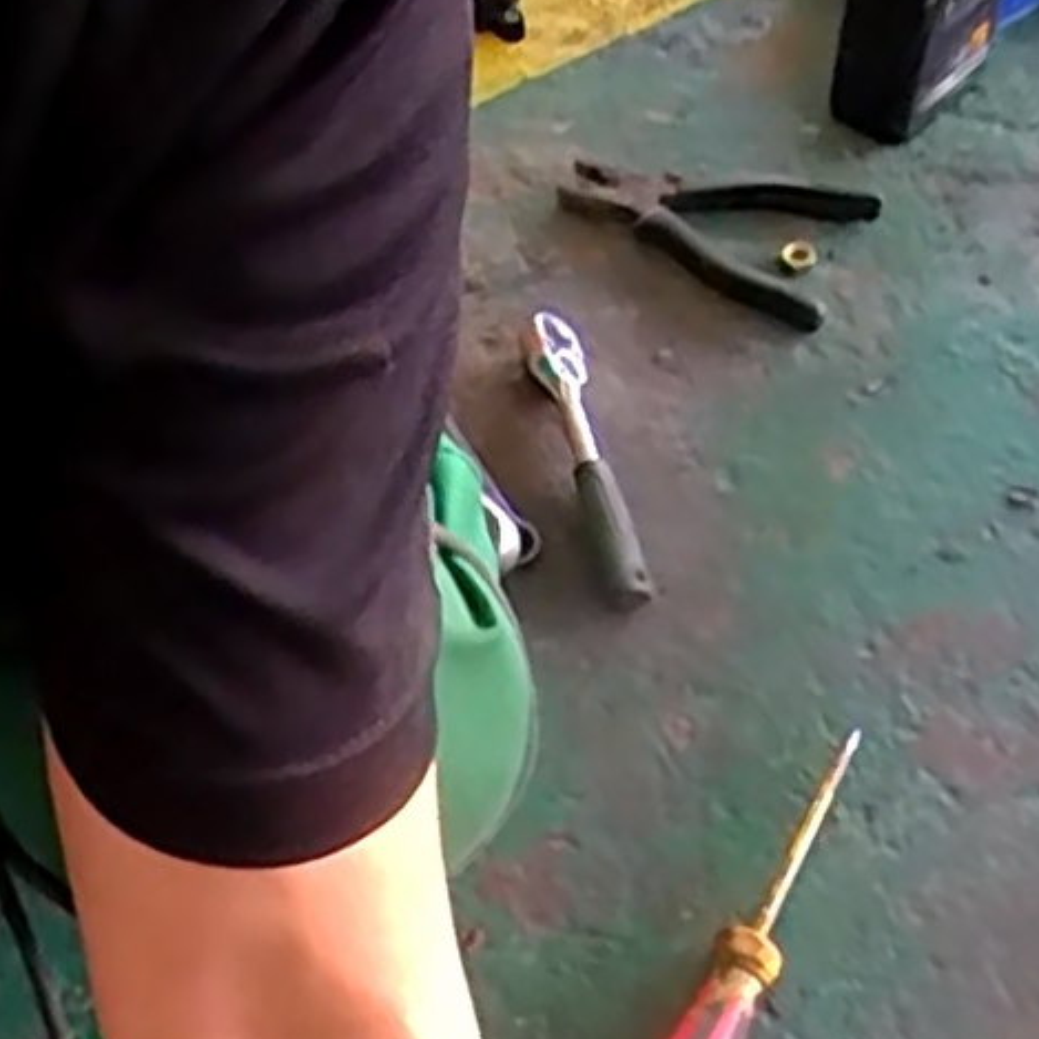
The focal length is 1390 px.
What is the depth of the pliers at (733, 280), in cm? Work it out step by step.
Edges: (558, 189), (823, 312)
Actual size parallel to the image plane ≈ 17.6 cm
Size in pixels = √((823 − 558)² + (312 − 189)²) = 292 px
Distance = focal length × actual size / size in pixels = 1390 × 17.6 / 292 = 83.8 cm
